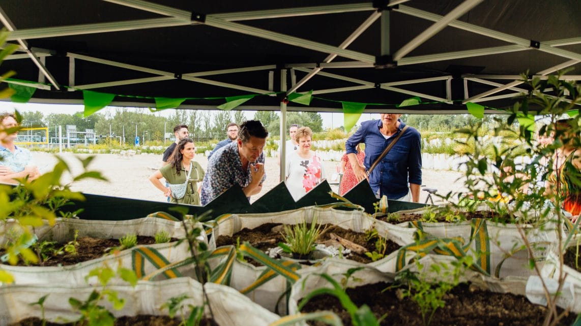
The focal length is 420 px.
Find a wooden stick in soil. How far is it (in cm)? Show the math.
Position in the image: (349, 244)
Edge pixels: (328, 234), (366, 252)
Span in the image = √((366 − 328)² + (252 − 234)²) = 42 px
Physical span ≈ 18.1 cm
Distance = focal length × physical span ÷ span in the image = 420 × 18.1 ÷ 42 = 181.0 cm
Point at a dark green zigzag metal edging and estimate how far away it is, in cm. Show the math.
Position in the image: (230, 203)
Edge pixels: (68, 209), (419, 203)
Span in the image = √((419 − 68)² + (209 − 203)²) = 351 px
Physical span ≈ 188.3 cm
Distance = focal length × physical span ÷ span in the image = 420 × 188.3 ÷ 351 = 225.3 cm
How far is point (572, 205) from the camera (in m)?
2.77
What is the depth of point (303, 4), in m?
1.96
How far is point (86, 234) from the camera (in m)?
1.96
